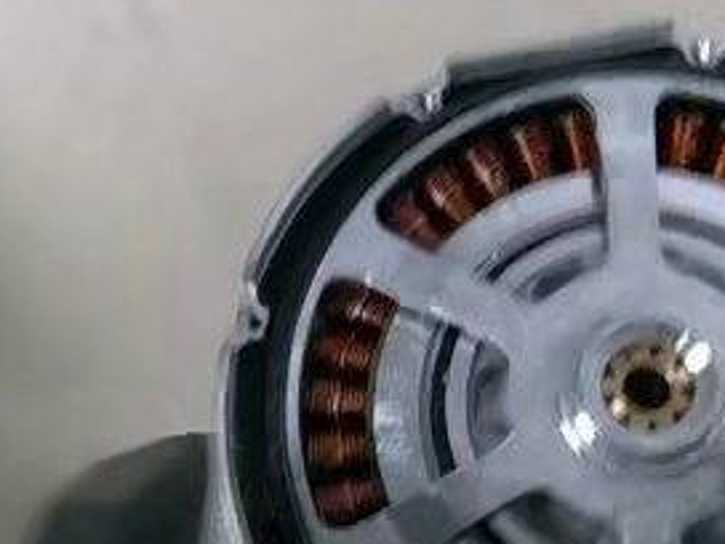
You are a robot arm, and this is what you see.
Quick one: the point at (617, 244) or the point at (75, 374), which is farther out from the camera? point at (75, 374)
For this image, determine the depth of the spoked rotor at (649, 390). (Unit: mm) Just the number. 117
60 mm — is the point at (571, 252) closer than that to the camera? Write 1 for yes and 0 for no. 0
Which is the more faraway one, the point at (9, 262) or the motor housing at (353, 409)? point at (9, 262)
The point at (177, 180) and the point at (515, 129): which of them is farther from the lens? point at (177, 180)
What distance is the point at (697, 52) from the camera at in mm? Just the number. 128
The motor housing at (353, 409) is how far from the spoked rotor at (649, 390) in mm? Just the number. 34
